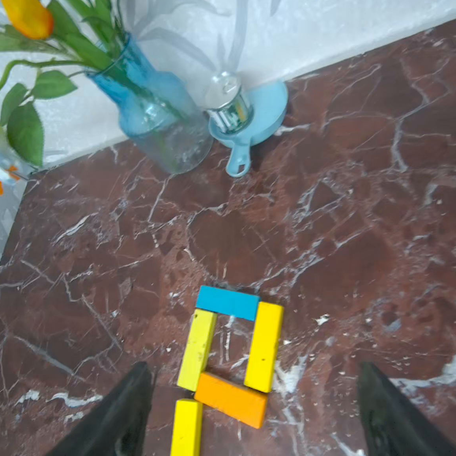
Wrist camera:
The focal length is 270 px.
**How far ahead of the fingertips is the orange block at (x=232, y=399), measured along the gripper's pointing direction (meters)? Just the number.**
0.130

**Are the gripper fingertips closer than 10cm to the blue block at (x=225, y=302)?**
no

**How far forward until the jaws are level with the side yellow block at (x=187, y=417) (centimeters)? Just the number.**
12.6

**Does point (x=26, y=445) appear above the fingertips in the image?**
no

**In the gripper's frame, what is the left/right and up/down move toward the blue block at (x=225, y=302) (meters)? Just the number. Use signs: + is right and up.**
[-0.038, -0.165]

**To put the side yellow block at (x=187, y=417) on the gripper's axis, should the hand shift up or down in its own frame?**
down

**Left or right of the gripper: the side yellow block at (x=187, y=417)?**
left

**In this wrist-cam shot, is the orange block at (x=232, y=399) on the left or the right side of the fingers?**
left

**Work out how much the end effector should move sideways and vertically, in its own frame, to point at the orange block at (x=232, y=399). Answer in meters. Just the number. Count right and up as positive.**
[-0.023, -0.226]

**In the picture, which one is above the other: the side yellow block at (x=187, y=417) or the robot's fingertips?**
the robot's fingertips

